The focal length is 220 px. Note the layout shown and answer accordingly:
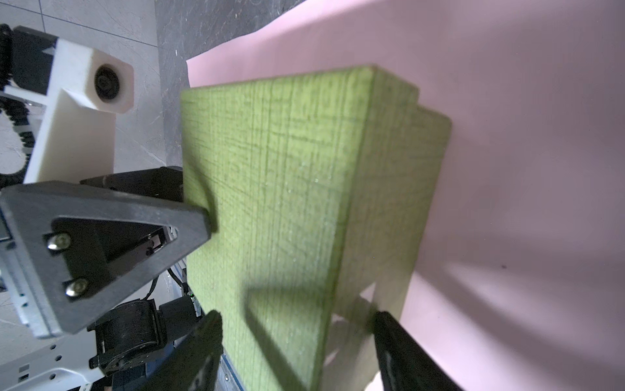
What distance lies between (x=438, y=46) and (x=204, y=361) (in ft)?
0.490

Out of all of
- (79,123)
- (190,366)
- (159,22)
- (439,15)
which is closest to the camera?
(190,366)

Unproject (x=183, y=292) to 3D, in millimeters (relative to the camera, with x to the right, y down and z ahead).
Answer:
(-234, 183, 442)

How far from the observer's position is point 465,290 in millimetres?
98

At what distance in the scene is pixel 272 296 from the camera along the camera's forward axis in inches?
3.02

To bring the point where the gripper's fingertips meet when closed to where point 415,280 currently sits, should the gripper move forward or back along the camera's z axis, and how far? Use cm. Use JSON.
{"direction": "forward", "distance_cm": 2.0}

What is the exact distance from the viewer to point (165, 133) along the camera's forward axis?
50.6 cm

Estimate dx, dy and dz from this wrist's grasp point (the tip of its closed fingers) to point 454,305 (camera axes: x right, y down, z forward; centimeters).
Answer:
(7.4, -0.2, 0.8)

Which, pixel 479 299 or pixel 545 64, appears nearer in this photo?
pixel 545 64

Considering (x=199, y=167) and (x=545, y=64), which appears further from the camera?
(x=199, y=167)

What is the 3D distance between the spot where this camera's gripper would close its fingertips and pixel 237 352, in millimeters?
37

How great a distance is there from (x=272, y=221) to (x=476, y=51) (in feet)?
0.329

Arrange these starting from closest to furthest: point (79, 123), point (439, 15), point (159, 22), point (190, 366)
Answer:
point (190, 366), point (439, 15), point (79, 123), point (159, 22)

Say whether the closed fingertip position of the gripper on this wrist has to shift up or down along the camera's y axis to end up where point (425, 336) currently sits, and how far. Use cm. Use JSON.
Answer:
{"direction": "down", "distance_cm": 1.8}

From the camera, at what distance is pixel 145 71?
21.01 inches

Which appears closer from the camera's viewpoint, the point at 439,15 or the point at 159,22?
the point at 439,15

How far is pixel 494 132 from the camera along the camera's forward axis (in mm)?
85

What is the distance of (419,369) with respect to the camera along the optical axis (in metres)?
0.062

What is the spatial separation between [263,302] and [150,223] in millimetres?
67

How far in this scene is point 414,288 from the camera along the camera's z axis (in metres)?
0.115

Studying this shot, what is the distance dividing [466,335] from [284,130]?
0.118 m

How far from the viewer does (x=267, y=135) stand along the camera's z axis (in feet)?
0.224

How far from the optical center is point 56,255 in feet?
0.319

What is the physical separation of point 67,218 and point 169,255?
0.045 m

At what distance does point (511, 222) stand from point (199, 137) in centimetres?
14.0

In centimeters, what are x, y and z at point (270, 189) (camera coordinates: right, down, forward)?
(-1.0, -0.2, 7.1)

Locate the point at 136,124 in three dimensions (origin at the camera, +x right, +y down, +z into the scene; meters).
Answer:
(-0.406, -0.166, 0.545)
